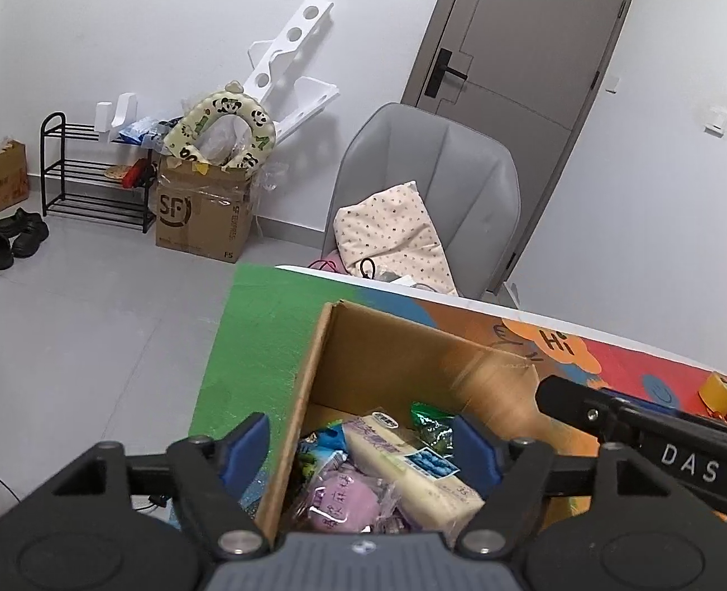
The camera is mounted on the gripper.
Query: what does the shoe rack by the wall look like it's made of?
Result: it looks like it's made of black metal tubing.
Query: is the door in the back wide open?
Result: no, it's shut
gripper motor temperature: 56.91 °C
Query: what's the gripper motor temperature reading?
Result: 56.91 °C
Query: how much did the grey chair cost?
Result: can't tell from a photo
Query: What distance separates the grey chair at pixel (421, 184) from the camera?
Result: 41.8 in
